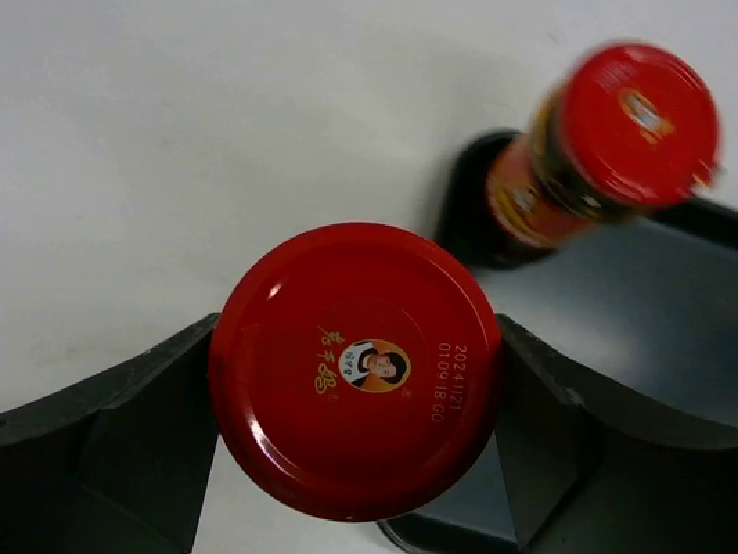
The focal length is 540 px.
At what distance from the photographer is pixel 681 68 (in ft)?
0.676

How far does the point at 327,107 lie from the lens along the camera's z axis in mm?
328

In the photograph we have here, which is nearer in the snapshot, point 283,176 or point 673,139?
point 673,139

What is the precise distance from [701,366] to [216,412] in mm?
326

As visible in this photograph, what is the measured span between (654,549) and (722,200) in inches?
14.42

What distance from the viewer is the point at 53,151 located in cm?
30.0

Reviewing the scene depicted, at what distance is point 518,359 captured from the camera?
0.376 ft

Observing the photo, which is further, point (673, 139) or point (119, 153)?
point (119, 153)

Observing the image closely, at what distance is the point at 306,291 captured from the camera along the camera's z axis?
0.391ft

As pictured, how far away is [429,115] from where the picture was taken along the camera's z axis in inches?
13.24

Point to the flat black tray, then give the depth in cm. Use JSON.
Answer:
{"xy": [717, 344], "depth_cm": 33.9}

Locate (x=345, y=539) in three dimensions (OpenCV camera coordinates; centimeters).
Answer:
(-1.2, 13.9, 28.8)

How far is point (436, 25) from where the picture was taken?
348mm

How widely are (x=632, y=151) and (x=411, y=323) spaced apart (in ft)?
0.426

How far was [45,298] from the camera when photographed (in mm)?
287

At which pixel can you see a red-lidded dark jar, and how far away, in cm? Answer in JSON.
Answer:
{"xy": [359, 367], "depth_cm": 11.8}

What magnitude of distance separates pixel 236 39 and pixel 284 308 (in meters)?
0.266

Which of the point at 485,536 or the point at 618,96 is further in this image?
the point at 485,536

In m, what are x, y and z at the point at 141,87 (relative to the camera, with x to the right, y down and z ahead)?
(-0.133, -0.111, 0.314)
